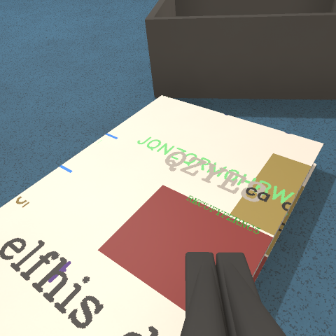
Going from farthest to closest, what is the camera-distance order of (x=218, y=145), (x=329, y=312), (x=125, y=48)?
(x=125, y=48) > (x=218, y=145) > (x=329, y=312)

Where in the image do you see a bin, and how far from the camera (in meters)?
[266, 47], 0.214 meters

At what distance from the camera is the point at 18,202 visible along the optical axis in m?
0.15

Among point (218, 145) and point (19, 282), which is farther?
point (218, 145)

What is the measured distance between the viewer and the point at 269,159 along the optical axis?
160mm

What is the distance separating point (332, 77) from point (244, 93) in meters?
0.07

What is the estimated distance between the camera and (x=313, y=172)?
6.80 inches

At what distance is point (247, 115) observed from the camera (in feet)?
0.74

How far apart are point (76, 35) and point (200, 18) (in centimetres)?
25.8

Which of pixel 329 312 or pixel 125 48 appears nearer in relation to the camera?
pixel 329 312

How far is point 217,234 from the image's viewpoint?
0.13 meters

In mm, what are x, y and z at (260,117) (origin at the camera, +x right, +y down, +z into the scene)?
(72, -39, 221)

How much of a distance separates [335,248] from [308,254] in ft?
0.04

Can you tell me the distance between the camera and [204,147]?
0.17m

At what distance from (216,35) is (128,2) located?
39.7 centimetres

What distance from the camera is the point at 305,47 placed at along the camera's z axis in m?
0.21

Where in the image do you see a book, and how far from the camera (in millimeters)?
(129, 225), 134 millimeters

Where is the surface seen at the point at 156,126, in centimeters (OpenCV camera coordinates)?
(-0.8, -2.7, 19.2)

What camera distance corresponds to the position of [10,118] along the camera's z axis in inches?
9.84
